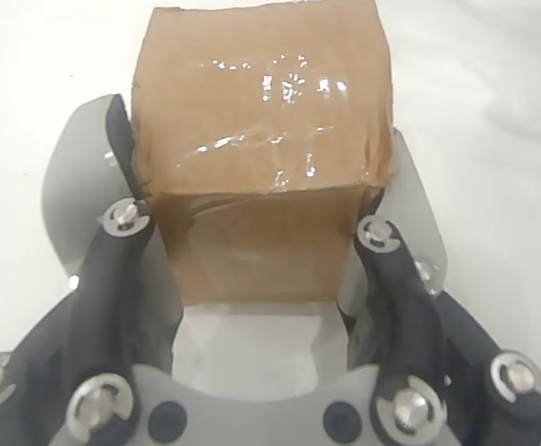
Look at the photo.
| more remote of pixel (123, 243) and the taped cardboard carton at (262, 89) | The taped cardboard carton at (262, 89). |
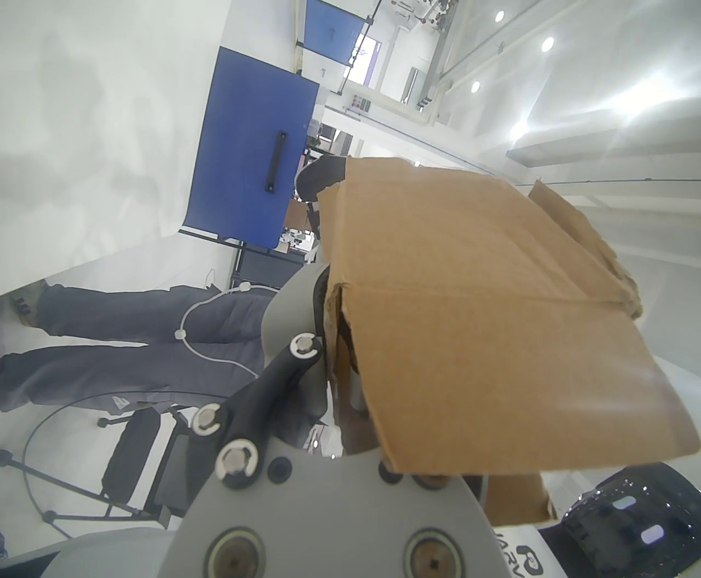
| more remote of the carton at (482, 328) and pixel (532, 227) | Pixel (532, 227). |
